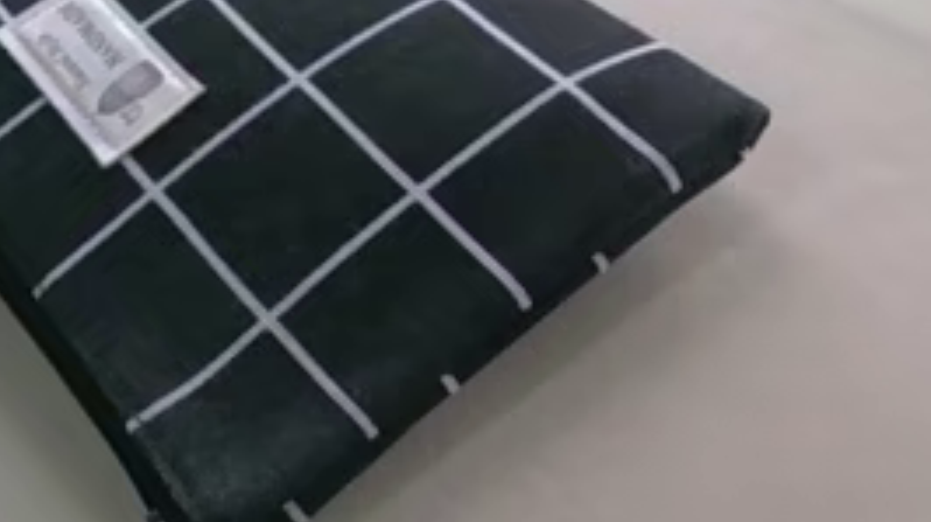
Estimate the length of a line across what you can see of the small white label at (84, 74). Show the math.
Actual span ≈ 2.4 cm
Edges: (54, 101), (139, 28)
Apparent span = √((139 − 54)² + (101 − 28)²) = 112 px
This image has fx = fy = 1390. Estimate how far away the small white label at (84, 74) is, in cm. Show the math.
Distance from the camera = focal length × actual span ÷ apparent span = 1390 × 2.4 ÷ 112 = 29.8 cm
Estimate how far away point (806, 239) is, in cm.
25.0
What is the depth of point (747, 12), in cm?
28.6
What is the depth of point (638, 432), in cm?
23.5
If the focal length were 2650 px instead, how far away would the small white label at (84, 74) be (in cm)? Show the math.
Distance from the camera = focal length × actual span ÷ apparent span = 2650 × 2.4 ÷ 112 = 56.8 cm
